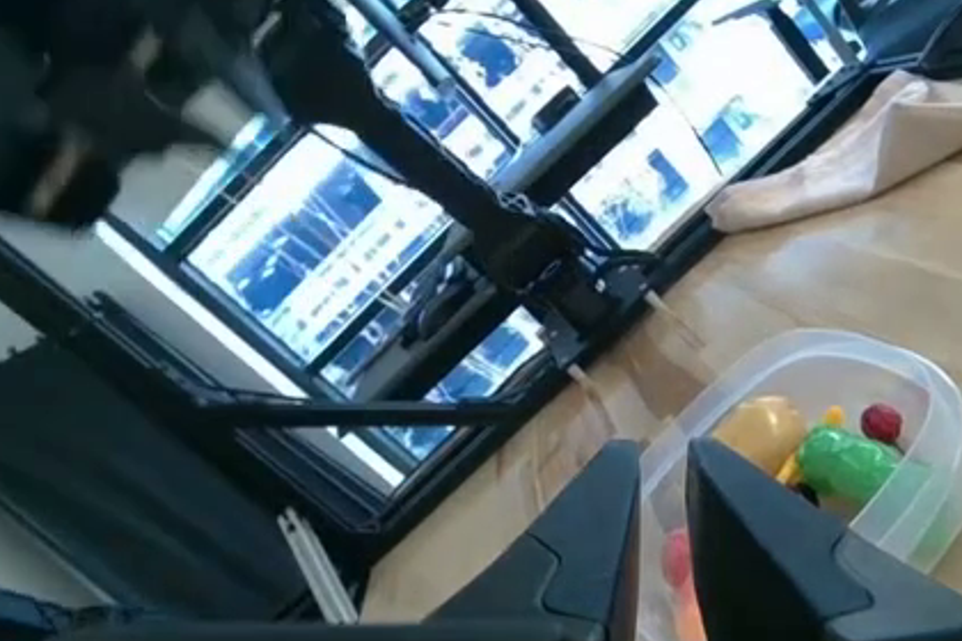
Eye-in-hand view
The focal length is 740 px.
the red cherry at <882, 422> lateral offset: right by 12.8 cm
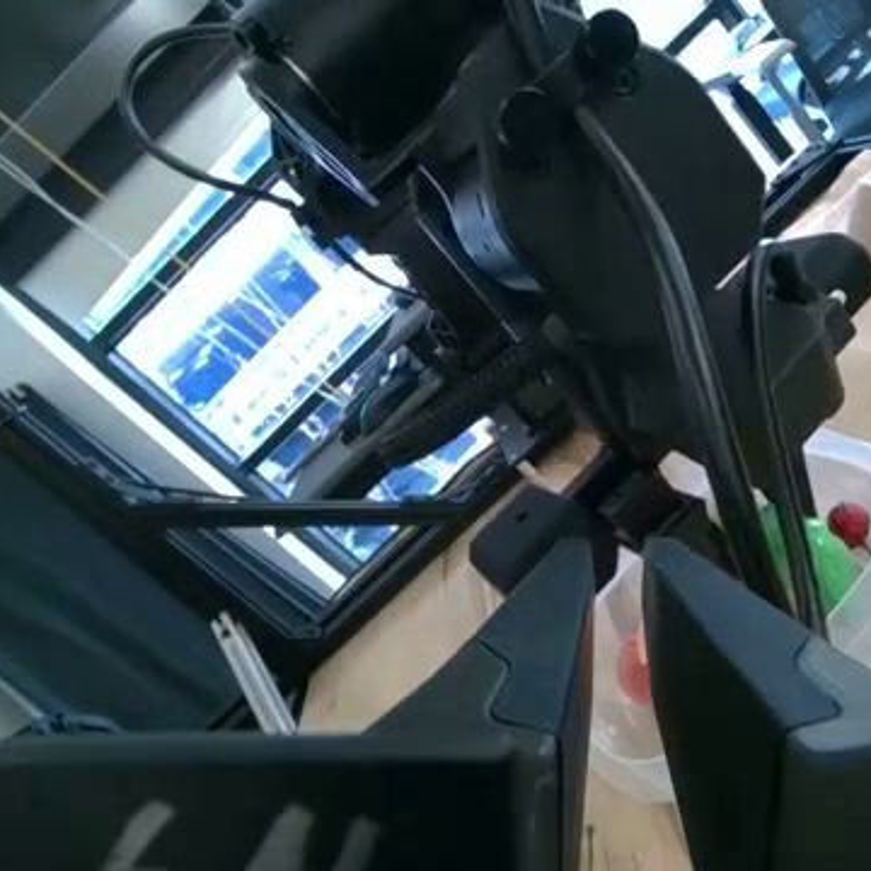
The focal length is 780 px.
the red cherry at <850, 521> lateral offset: right by 12.8 cm
